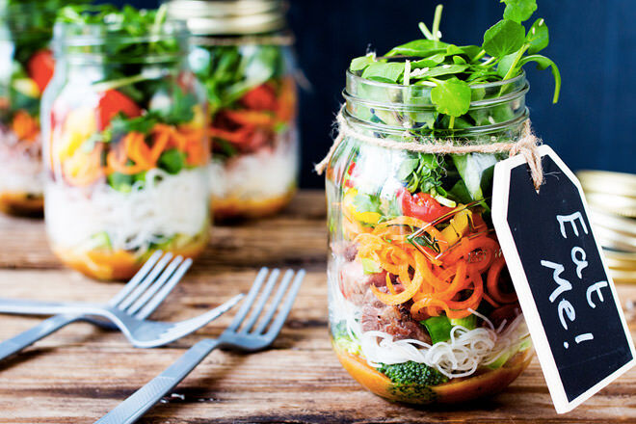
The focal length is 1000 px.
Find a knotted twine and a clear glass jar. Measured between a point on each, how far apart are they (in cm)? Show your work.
Knotted twine: pixel (445, 147), depth ≈ 39.5 cm
Clear glass jar: pixel (422, 249), depth ≈ 39.9 cm
Offset in the image plane ≈ 4.1 cm
Depth offset = 39.9 − 39.5 = 0.4 cm
Straight-line distance = √(offset in the image plane² + depth offset²) = √(4.1² + 0.4²) = 4.1 cm
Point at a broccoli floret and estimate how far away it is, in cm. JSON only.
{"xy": [412, 381], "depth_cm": 41.3}
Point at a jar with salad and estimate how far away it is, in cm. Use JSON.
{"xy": [123, 143], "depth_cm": 52.9}
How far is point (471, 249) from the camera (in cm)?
39.7
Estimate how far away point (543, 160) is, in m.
0.406
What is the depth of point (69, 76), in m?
0.547
